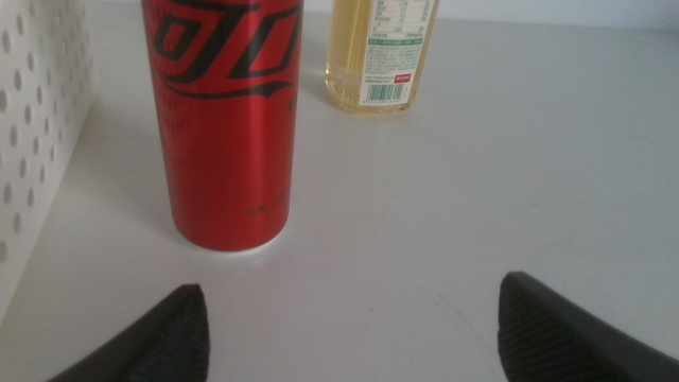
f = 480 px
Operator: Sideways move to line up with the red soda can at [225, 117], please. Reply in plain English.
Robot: Measured left/right from the fingertips, the red soda can at [225, 117] sits 4.6 cm left.
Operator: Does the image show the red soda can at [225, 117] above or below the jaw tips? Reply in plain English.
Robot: In the image, the red soda can at [225, 117] is above the jaw tips.
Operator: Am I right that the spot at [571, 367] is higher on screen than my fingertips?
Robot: No.
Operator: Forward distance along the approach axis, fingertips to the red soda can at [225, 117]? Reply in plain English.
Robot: In the gripper's forward direction, the gap from the tips to the red soda can at [225, 117] measures 7.5 cm.
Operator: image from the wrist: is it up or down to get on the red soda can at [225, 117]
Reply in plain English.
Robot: To point right at the red soda can at [225, 117], the image-frame shift for the gripper is up.
